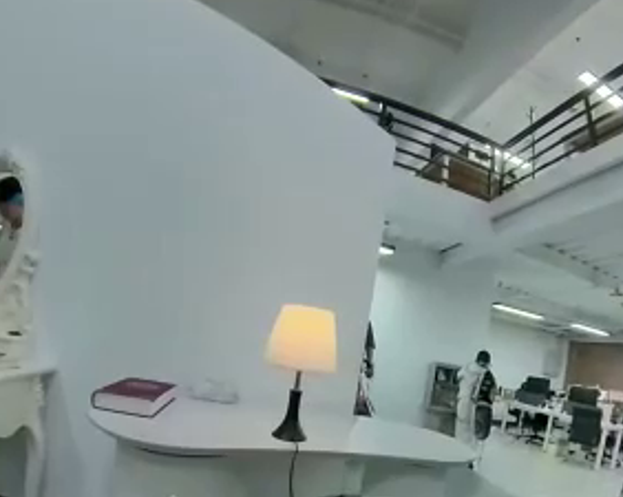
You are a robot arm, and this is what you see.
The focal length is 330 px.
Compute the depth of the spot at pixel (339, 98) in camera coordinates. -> 1.59 m.
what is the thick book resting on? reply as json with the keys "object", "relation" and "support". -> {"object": "book", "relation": "on", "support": "white table"}
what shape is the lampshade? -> it's a tapered cone shape, narrower at the top and wider at the bottom.
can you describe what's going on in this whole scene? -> it's a bright indoor space with a white table holding a glowing lamp and a thick dark red book in front of a pale wall. in the background there's an office area with desks and chairs, and a person standing nearby. an upper level with dark railings is visible above.
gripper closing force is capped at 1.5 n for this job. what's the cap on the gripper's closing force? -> the closing force is capped at 1.5 n.
